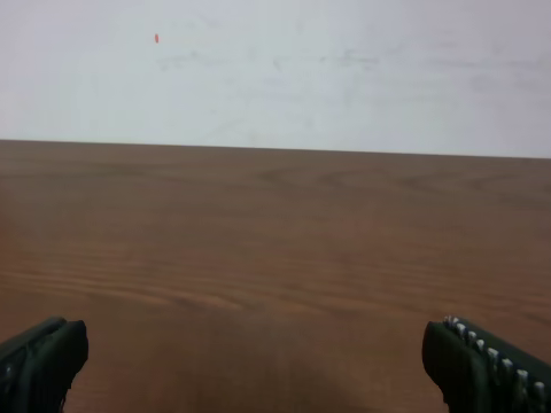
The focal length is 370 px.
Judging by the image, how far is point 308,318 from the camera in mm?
311

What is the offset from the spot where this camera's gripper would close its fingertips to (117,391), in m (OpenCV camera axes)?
(-0.102, 0.092, 0.152)

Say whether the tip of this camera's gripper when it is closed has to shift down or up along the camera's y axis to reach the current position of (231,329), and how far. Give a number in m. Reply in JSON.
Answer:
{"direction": "down", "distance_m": 0.065}

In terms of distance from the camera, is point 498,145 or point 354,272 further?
point 498,145

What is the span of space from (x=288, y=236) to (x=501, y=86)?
409 millimetres

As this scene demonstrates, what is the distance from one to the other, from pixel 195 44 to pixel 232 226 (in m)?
0.29

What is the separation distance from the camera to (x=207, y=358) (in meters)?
0.27

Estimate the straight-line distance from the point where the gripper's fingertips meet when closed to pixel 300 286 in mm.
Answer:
252

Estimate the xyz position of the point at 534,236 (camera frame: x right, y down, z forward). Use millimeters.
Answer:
(285, 34, 422)

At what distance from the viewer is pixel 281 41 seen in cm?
53.3

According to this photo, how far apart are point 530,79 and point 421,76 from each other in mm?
156

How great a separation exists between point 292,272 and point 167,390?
0.15m

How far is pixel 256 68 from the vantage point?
553 millimetres

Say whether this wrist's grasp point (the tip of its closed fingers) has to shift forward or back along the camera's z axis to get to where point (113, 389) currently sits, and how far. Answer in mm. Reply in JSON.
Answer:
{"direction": "forward", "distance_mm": 153}

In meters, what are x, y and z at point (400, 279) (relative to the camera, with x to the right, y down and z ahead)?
(0.116, 0.068, 0.355)

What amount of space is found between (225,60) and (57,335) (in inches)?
20.66

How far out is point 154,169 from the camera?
1.763 ft

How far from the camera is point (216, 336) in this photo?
0.29 m

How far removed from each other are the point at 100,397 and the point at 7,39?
559 mm

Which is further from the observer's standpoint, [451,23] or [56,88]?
[56,88]

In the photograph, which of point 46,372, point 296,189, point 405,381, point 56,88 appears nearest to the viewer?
point 46,372

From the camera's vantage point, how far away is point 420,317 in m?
0.32

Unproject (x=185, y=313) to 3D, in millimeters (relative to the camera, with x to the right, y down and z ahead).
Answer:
(-76, 90, 309)

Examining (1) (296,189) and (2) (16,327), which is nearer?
(2) (16,327)

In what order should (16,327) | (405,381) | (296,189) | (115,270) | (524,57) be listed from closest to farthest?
(405,381) → (16,327) → (115,270) → (296,189) → (524,57)

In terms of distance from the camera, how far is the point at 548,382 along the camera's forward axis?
6.5cm

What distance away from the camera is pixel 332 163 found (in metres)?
0.57
